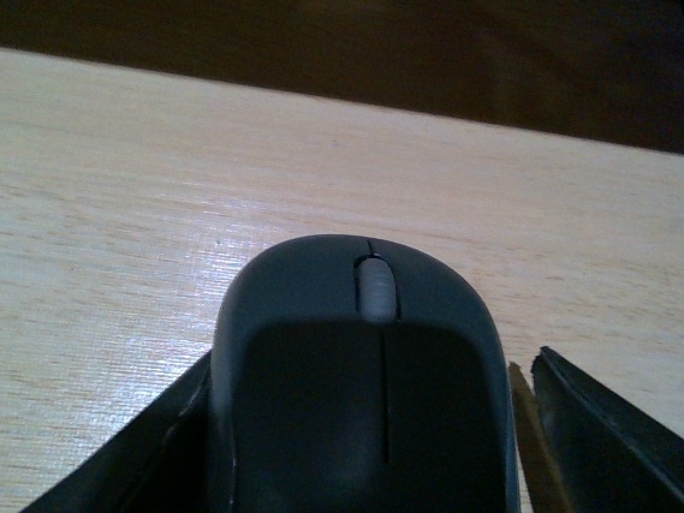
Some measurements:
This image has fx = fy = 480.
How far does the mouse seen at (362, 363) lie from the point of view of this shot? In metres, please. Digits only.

0.081

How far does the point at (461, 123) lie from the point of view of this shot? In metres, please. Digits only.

0.145

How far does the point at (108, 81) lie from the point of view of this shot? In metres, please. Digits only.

0.132

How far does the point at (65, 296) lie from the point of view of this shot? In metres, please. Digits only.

0.107

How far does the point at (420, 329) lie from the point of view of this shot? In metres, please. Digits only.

0.087

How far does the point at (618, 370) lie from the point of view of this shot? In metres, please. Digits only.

0.120

